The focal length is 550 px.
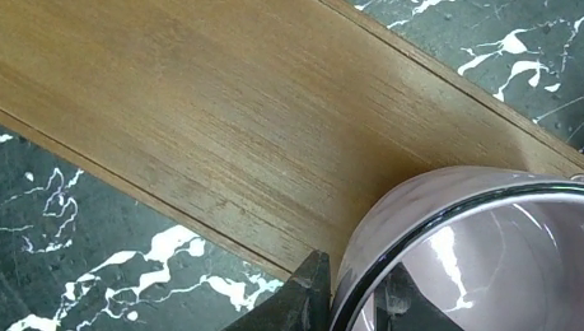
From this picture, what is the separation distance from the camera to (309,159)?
20.7 centimetres

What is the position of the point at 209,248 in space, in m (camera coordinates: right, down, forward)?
(-0.034, 0.036, 0.243)

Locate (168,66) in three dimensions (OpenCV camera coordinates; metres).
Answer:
(-0.043, -0.035, 0.207)

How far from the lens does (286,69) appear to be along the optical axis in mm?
203

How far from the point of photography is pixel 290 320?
93 mm

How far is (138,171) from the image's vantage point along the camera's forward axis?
215 millimetres

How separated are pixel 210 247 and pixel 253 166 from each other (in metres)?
0.052

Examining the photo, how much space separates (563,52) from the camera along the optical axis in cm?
21.2

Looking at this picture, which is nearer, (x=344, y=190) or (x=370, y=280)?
(x=370, y=280)

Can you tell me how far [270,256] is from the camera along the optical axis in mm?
214

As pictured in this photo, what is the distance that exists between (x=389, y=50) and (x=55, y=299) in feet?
0.588

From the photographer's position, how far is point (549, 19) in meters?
0.211

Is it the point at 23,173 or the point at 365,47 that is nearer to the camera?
the point at 365,47

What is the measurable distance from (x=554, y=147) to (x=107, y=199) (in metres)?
0.183

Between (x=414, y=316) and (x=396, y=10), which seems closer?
(x=414, y=316)

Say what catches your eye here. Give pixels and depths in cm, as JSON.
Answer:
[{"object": "mauve mug", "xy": [533, 308], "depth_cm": 18.0}]

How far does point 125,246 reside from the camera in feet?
0.811
